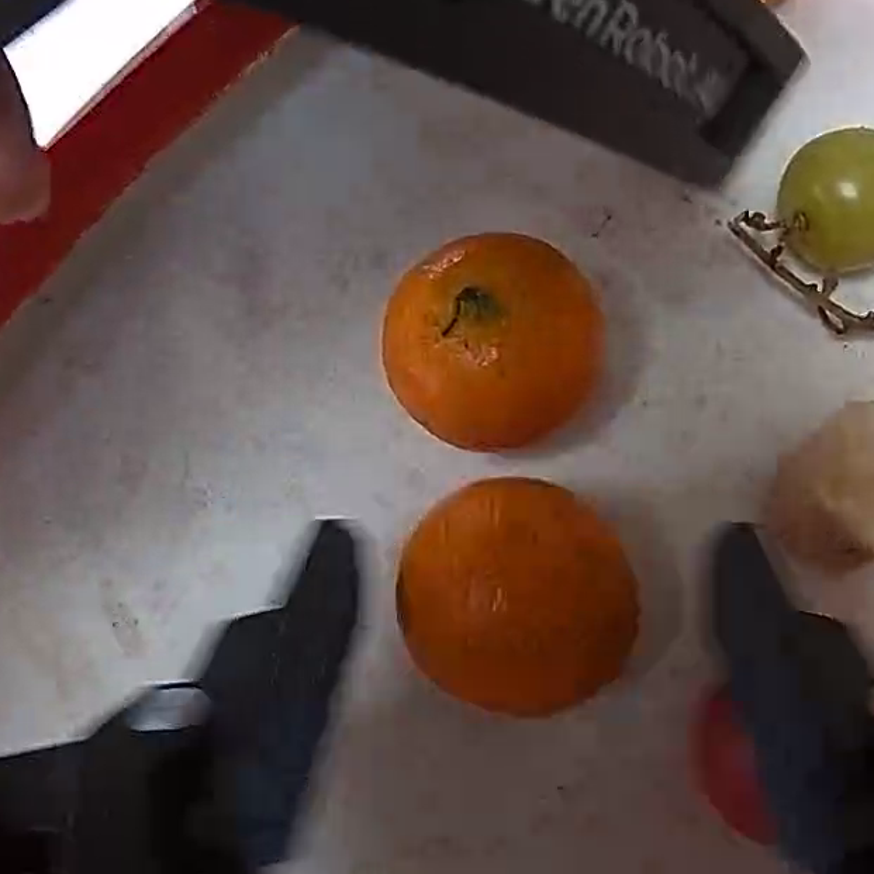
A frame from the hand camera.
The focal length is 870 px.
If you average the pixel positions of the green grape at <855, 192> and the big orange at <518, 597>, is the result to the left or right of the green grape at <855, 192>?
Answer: Left
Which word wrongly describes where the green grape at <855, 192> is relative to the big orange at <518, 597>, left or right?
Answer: Left
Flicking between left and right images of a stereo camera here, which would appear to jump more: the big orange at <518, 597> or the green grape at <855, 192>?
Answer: The big orange
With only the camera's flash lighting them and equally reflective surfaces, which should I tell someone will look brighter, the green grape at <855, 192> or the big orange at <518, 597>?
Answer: The big orange
